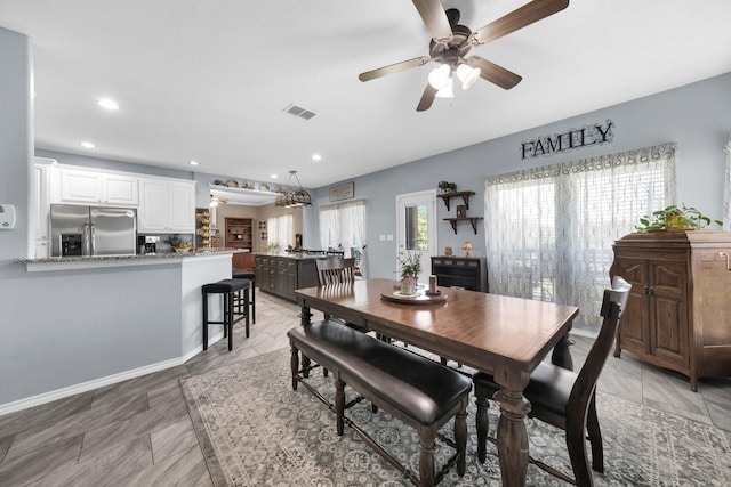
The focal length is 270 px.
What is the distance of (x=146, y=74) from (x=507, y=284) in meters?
4.70

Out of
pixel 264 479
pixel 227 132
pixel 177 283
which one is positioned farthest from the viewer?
pixel 227 132

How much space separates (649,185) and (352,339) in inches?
137

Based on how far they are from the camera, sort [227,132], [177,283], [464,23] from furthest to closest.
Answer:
[227,132] > [177,283] > [464,23]

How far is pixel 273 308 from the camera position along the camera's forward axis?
16.0ft

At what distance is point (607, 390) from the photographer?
7.13 ft

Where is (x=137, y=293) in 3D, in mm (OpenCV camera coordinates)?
(-2061, 455, 2457)

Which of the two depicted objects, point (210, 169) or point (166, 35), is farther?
point (210, 169)

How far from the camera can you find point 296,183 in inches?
271

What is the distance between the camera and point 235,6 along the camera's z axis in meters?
1.72

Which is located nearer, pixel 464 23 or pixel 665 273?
pixel 464 23

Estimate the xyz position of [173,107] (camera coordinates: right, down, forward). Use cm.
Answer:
(-212, -150, 299)

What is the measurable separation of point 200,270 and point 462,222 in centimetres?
378

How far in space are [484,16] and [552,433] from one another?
8.90 ft

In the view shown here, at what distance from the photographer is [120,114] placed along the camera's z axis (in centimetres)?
312

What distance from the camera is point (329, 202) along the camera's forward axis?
7.17m

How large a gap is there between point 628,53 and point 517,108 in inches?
39.9

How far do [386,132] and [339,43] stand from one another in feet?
5.98

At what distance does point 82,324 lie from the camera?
2.21 meters

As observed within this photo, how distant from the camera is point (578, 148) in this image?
3.35 m

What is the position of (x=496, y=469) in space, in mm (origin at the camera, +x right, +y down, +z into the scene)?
(690, 1193, 1434)

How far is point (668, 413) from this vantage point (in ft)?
6.11

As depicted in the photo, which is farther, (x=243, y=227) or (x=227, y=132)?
(x=243, y=227)
